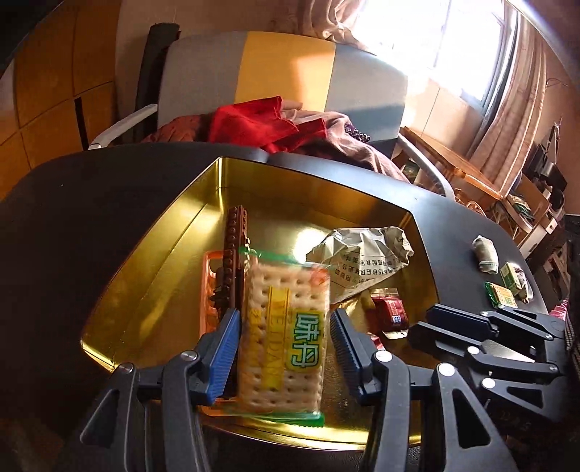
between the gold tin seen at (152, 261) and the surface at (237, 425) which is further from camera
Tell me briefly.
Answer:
The gold tin seen at (152, 261) is more distant.
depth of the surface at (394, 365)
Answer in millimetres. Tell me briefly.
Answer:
The camera is 69 millimeters from the surface at (394, 365).
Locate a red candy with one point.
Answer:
(390, 312)
